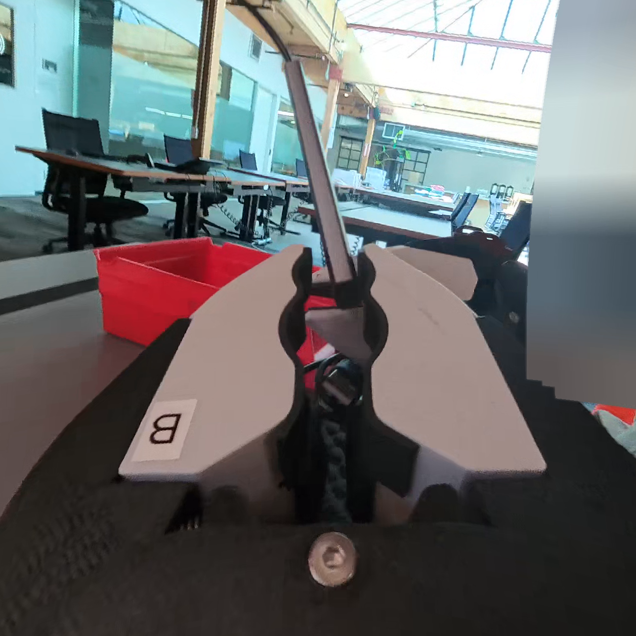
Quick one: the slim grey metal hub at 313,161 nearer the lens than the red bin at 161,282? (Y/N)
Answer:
Y
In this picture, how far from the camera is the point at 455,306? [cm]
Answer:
~9.6 cm
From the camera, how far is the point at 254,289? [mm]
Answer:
~104 mm
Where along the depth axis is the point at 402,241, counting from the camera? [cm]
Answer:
~192.5 cm
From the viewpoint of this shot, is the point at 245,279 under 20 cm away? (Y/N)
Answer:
Y
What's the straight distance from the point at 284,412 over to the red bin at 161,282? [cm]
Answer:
~41.6 cm
